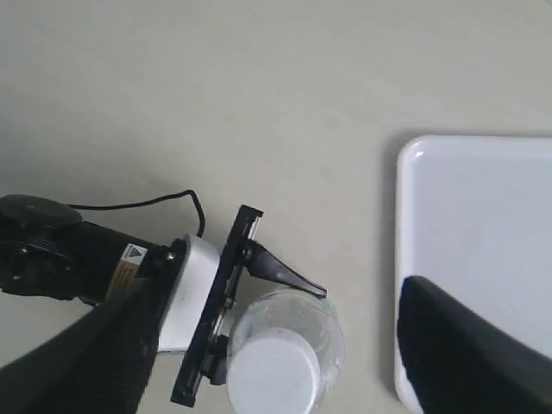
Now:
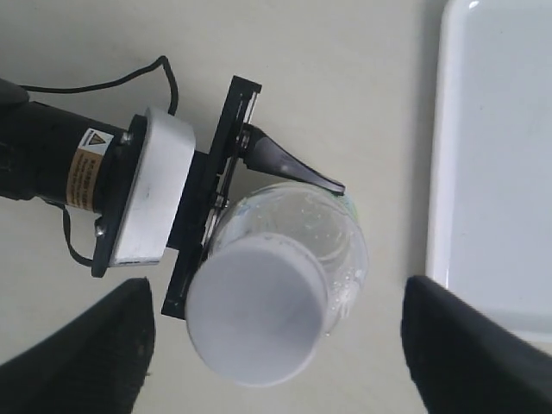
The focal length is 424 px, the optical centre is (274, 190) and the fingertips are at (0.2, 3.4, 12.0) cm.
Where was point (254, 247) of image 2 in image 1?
[272, 337]
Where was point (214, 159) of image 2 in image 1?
[224, 268]
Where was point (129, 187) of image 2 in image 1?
[169, 292]
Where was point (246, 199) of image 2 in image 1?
[256, 303]
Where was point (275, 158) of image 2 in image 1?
[272, 267]
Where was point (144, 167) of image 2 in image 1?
[182, 278]
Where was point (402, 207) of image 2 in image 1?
[372, 309]
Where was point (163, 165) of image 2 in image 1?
[196, 276]
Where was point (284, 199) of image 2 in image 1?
[285, 303]
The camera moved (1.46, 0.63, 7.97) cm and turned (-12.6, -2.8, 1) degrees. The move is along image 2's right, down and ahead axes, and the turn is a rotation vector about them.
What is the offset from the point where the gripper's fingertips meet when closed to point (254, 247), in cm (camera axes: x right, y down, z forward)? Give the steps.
Same point in image 1: (272, 337)
Lens distortion: small
Without the rotation = (272, 337) rotated by (12.6, 2.8, -1) degrees = (294, 238)
Parallax in x = 294 - 254 = 40 px
Pixels from centre = 294 - 274 = 20 px
Depth = (focal length × move right - pixels from centre × move ahead) / parallax = (424 × 1.46 - 20 × 7.97) / 40 = (619.04 - 159.4) / 40 = 459.64 / 40 = 11.5 cm
Right of the camera = (x - centre x) × depth / focal length = (254 - 274) × 11.5 / 424 = -0.5 cm
Down from the camera = (y - centre y) × depth / focal length = (247 - 190) × 11.5 / 424 = 1.5 cm
Offset = (right, down, depth) - fingertips = (-0.5, 1.5, 11.5) - (0.2, 3.4, 12.0) = (-0.7, -1.9, -0.5) cm
Between the fingers? no
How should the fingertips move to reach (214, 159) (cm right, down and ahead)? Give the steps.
Same point in image 1: (224, 268)
Lens distortion: small
Without the rotation = (224, 268) rotated by (12.6, 2.8, -1) degrees = (246, 174)
Parallax in x = 246 - 214 = 32 px
Pixels from centre = 246 - 274 = -28 px
Depth = (focal length × move right - pixels from centre × move ahead) / parallax = (424 × 1.46 - (-28) × 7.97) / 32 = (619.04 - (-223.16)) / 32 = 842.2 / 32 = 26.3 cm
Right of the camera = (x - centre x) × depth / focal length = (214 - 274) × 26.3 / 424 = -3.7 cm
Down from the camera = (y - centre y) × depth / focal length = (159 - 190) × 26.3 / 424 = -1.9 cm
Offset = (right, down, depth) - fingertips = (-3.7, -1.9, 26.3) - (0.2, 3.4, 12.0) = (-3.9, -5.3, 14.3) cm
Between the fingers? no
